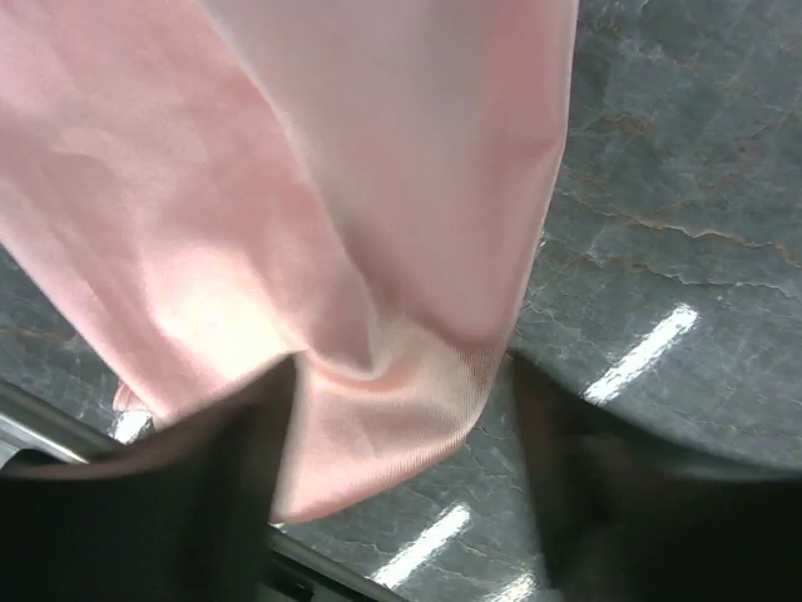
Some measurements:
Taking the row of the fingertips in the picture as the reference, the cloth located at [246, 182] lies above it.
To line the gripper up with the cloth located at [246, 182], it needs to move 65 millimeters to the left.
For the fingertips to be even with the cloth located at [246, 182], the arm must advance 87 millimeters.
